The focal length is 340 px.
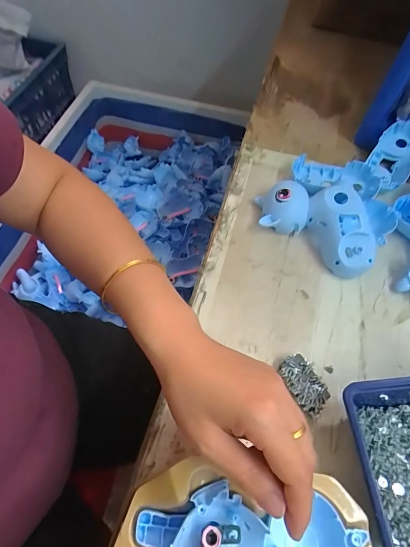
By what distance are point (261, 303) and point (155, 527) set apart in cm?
22.7

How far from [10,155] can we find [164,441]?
0.899 feet

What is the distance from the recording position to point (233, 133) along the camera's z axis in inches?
42.12

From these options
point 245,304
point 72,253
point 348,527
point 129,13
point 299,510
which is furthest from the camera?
point 129,13

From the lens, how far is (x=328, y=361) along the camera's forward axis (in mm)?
357

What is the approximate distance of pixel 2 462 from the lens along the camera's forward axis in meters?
0.28

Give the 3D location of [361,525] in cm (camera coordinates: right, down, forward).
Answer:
(11.3, 18.1, 24.4)

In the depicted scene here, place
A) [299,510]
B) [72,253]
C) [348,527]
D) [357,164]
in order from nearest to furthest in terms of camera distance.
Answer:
[299,510], [348,527], [72,253], [357,164]

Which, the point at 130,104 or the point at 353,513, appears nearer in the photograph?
the point at 353,513

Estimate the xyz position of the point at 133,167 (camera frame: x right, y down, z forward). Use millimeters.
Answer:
(-233, -346, 1096)

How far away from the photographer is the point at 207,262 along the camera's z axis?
15.99 inches

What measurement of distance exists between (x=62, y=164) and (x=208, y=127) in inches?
34.17

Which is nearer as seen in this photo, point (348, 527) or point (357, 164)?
point (348, 527)

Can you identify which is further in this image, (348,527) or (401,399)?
(401,399)

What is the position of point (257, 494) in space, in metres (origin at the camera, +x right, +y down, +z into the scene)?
(0.032, 0.133, 0.204)

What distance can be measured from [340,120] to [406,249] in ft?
0.95

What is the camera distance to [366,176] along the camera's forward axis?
471mm

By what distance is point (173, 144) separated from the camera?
1185 millimetres

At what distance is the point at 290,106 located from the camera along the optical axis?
0.59 m

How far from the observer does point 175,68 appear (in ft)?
3.64

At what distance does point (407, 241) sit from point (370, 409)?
243 mm

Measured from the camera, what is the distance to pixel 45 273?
33.54 inches

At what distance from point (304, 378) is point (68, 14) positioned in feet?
4.77
